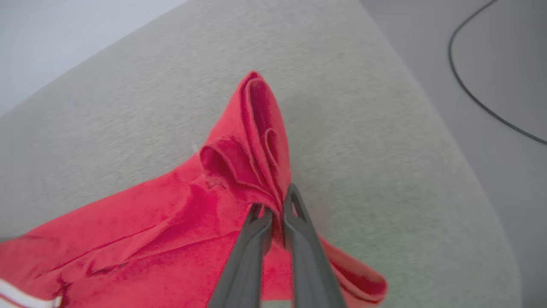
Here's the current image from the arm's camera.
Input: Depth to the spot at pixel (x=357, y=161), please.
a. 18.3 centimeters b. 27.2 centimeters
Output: a. 18.3 centimeters
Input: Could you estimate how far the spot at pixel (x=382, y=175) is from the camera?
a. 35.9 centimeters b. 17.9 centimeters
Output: b. 17.9 centimeters
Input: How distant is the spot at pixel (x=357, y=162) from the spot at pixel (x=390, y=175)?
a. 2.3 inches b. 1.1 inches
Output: b. 1.1 inches
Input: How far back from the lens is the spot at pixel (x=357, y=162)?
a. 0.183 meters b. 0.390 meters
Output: a. 0.183 meters
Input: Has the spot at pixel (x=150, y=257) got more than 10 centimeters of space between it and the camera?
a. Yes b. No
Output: a. Yes
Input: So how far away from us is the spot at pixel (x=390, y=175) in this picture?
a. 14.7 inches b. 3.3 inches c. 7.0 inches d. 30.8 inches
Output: c. 7.0 inches
